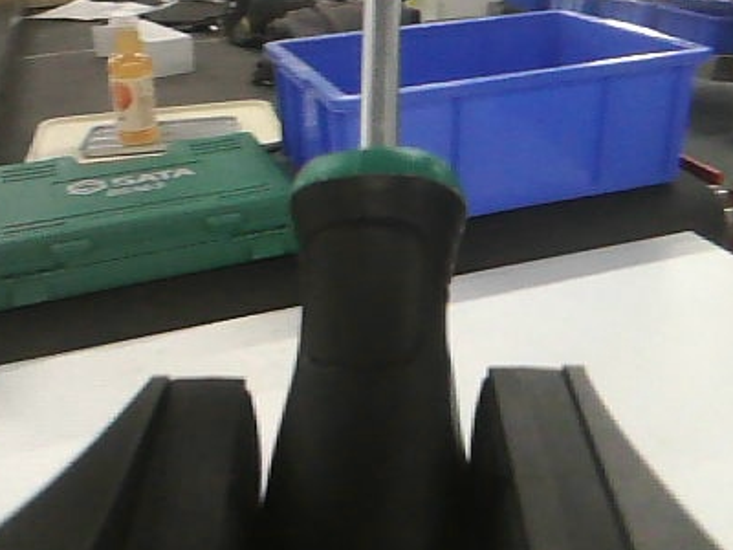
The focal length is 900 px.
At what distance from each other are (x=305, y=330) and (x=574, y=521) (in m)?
0.042

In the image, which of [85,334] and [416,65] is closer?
[85,334]

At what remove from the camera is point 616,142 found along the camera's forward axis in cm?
109.2

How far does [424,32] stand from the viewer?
1.289m

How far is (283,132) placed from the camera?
124.6cm

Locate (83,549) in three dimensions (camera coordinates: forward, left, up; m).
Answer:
(0.079, 0.024, -0.023)

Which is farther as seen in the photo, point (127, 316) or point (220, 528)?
point (127, 316)

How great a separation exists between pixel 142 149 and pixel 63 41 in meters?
1.050

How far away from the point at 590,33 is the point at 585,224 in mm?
345

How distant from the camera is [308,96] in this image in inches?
42.45

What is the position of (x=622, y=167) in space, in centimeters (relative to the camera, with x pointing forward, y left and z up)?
(111.2, -31.6, 13.2)

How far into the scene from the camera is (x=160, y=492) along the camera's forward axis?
3.56 inches

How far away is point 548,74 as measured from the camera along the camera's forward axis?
1003mm

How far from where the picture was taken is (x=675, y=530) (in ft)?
0.267

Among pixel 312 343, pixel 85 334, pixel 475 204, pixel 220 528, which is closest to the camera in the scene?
pixel 220 528

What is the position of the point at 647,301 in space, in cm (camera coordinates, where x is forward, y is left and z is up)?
(96.0, -29.6, -2.7)

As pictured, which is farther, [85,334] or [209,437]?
[85,334]

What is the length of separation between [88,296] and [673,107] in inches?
28.22

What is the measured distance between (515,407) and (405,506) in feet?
0.052

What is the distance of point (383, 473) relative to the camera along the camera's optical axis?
100mm

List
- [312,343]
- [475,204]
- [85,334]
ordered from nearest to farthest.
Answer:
[312,343] → [85,334] → [475,204]

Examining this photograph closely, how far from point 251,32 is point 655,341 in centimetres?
148.9

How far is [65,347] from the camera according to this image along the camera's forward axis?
0.927 m
